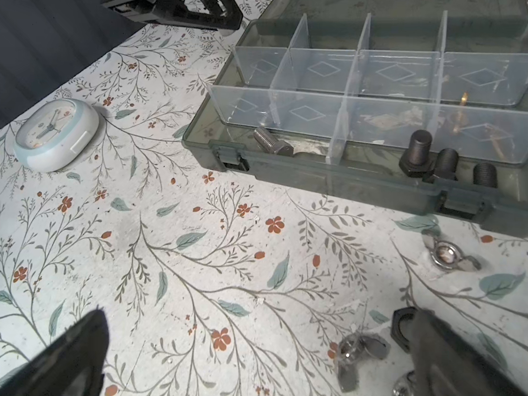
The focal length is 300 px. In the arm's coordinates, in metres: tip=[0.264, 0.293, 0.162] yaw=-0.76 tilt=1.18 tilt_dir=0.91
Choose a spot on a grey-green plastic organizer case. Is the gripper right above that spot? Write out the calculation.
Grey-green plastic organizer case: pixel (403, 77)
Spot straight below the gripper: (311, 385)
Offset right in the picture ≈ 0.113 m
Offset up in the picture ≈ 0.219 m
Picture right, in the arm's axes = (cos(yaw), sin(yaw)) = (cos(-0.76), sin(-0.76)) = (0.725, -0.689)
Picture up, in the arm's axes = (-sin(yaw), cos(yaw)) = (0.689, 0.725)
Move = offset right × picture right + offset up × picture up = 0.113 × (0.725, -0.689) + 0.219 × (0.689, 0.725) = (0.233, 0.081) m
New position = tip + move = (0.264, 0.293) + (0.233, 0.081) = (0.497, 0.374) m
Distance to move = √(0.233² + 0.081²) = 0.247 m
Lined up (within 0.02 m)? 0.247 ≥ 0.02, so no
